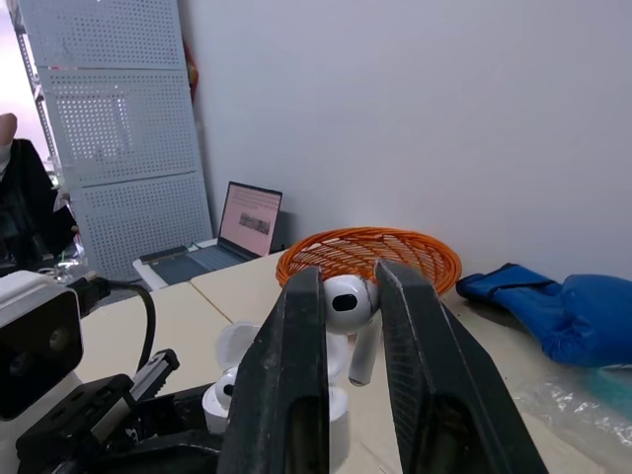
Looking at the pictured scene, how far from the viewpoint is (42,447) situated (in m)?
0.150

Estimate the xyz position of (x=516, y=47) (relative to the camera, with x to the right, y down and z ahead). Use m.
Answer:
(0.285, -0.270, 0.540)

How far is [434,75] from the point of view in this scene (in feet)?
2.151

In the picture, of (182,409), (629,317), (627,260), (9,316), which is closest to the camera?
(9,316)

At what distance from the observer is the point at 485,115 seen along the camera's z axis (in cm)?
60.0

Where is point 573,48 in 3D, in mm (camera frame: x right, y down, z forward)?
(330, -243, 488)

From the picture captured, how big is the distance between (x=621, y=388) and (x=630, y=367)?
3.4cm

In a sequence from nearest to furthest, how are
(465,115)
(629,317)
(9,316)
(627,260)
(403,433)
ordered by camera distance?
(403,433) < (9,316) < (629,317) < (627,260) < (465,115)

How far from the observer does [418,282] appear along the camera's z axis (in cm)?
8.3

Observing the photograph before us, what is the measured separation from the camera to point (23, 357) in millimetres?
142

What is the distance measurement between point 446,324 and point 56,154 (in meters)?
1.563

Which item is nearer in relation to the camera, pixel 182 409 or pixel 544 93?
pixel 182 409

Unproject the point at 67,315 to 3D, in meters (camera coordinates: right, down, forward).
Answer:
(-0.106, 0.033, 0.160)

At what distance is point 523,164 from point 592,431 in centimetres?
36.6

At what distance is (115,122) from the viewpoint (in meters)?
1.354

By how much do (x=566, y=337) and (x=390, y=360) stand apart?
1.414 ft

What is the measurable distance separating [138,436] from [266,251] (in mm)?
906

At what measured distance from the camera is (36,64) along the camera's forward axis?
1.198m

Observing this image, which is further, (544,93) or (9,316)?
(544,93)

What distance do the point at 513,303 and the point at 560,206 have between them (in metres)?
0.166

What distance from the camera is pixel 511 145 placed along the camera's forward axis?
579 millimetres

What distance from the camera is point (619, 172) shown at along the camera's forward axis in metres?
0.478
